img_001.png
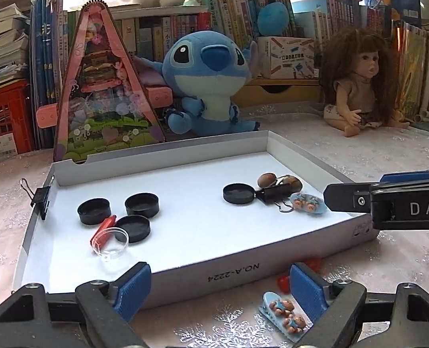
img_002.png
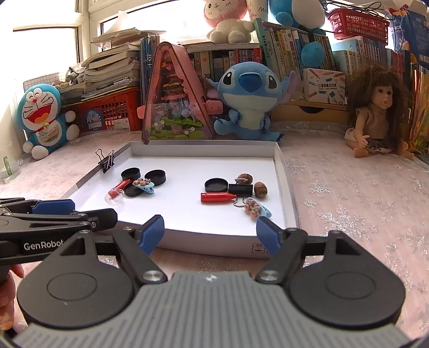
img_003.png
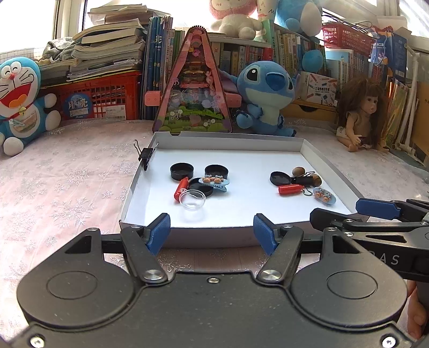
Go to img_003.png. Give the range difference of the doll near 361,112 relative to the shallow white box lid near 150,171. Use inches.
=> 7.3
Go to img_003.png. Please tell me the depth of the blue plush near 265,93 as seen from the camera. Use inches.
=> 16.6
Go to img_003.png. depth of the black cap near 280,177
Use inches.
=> 11.9
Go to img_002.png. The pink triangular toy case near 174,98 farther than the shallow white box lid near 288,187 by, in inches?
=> 8.4
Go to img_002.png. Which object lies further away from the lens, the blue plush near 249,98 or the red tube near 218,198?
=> blue plush
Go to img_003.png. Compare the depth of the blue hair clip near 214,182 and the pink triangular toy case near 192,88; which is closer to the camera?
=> blue hair clip
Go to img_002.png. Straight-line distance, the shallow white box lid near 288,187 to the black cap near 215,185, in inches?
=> 4.1
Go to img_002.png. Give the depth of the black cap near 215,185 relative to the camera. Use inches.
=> 11.4
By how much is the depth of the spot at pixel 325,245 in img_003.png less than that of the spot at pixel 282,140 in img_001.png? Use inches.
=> 12.6
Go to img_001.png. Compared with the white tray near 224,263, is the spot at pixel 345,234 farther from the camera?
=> yes
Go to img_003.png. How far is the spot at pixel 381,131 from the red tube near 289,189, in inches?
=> 19.6
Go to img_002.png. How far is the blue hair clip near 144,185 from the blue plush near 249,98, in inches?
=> 11.0
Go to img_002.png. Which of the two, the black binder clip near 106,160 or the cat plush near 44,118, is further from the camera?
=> cat plush
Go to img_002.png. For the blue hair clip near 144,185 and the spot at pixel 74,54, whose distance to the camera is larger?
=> spot at pixel 74,54
